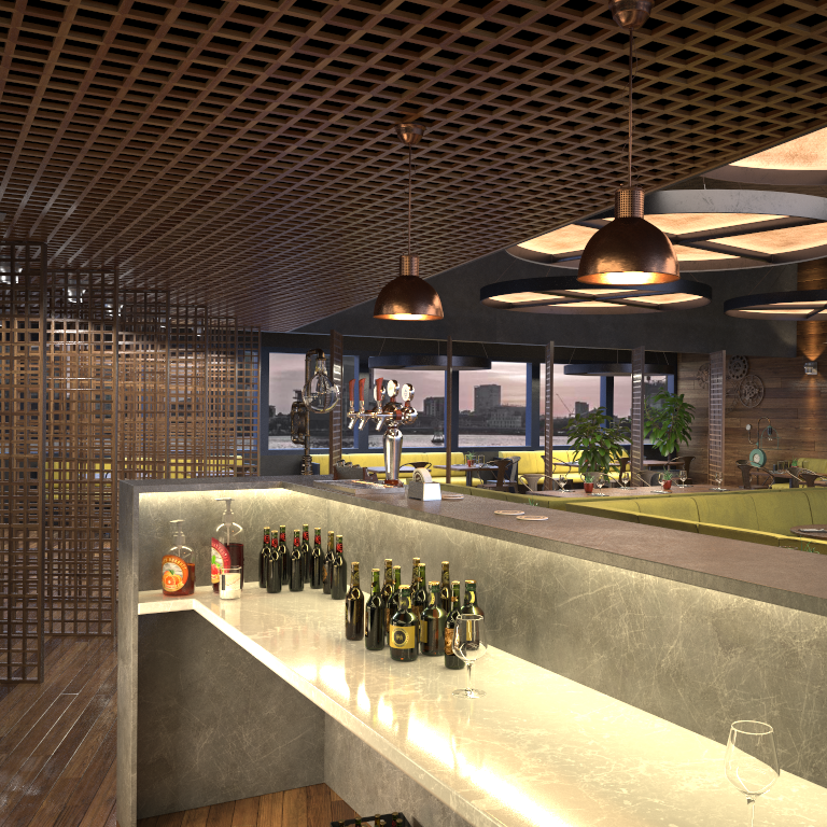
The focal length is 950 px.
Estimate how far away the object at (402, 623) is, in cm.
292.0
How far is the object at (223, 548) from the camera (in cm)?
395.8
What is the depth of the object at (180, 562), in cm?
389.5
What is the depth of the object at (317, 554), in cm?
405.5
